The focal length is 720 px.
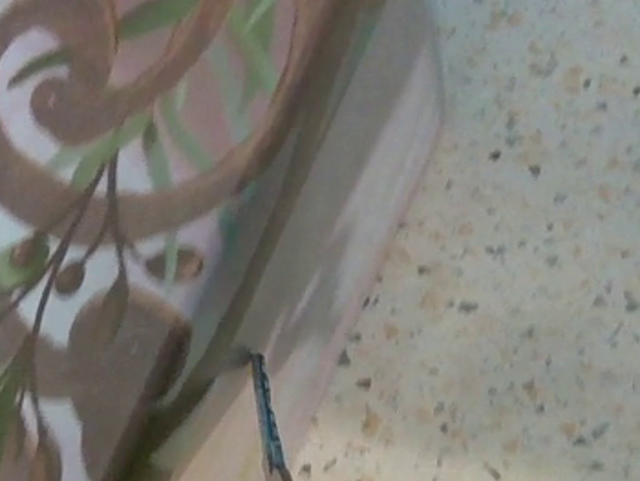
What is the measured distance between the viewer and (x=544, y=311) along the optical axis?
14.5 cm

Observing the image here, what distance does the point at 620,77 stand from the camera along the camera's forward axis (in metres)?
0.149

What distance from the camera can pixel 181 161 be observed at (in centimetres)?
8.4

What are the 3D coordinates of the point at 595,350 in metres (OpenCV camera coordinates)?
(0.053, 0.021, 0.141)

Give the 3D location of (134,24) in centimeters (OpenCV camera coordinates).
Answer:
(-2.3, -2.6, 8.7)

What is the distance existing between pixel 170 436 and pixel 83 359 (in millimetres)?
15

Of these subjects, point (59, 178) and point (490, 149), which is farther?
point (490, 149)

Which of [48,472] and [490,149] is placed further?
[490,149]

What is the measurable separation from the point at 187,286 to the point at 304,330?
4.5 cm

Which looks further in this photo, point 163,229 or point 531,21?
point 531,21

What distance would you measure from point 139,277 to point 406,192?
8.0 centimetres

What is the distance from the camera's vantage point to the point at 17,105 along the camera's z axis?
0.088 meters

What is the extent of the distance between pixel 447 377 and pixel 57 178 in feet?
0.300

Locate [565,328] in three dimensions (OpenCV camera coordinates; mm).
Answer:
(48, 17, 143)

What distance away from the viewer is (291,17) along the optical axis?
3.39 inches

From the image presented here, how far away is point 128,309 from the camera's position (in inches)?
3.24

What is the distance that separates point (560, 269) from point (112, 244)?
95 millimetres

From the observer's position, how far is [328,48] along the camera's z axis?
0.091 m

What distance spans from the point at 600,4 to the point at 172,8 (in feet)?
0.335

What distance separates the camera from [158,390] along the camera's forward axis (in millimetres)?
82

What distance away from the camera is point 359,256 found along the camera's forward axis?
138mm
